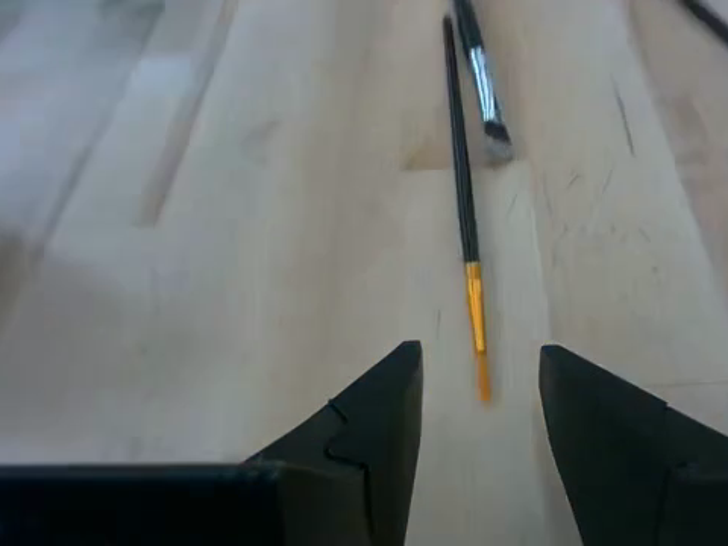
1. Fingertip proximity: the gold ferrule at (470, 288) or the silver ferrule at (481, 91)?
The gold ferrule.
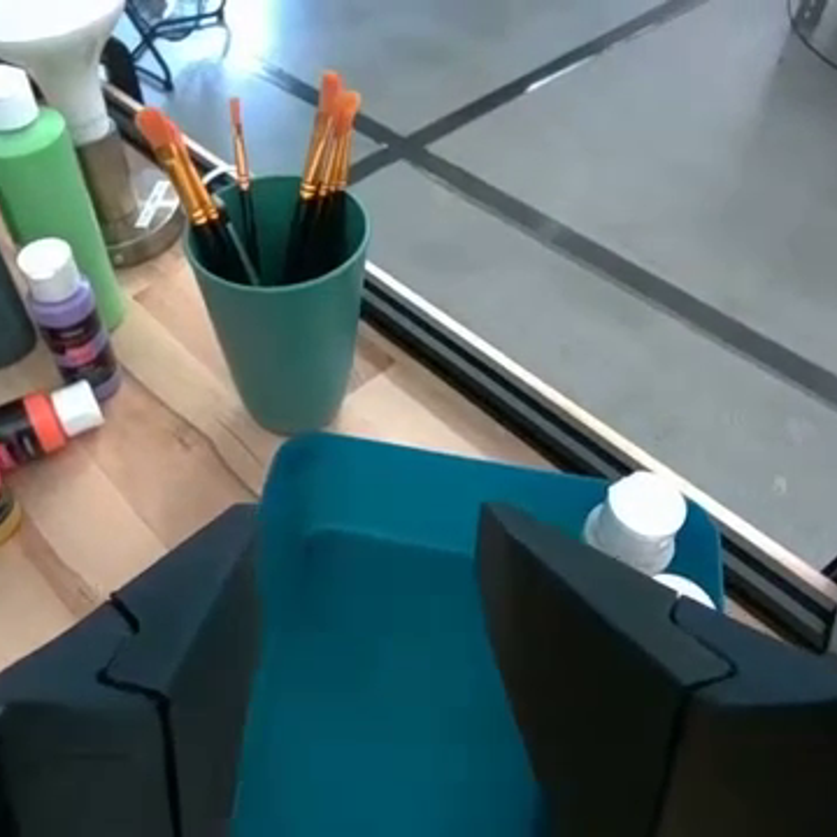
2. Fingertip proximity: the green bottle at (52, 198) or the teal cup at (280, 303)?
The teal cup.
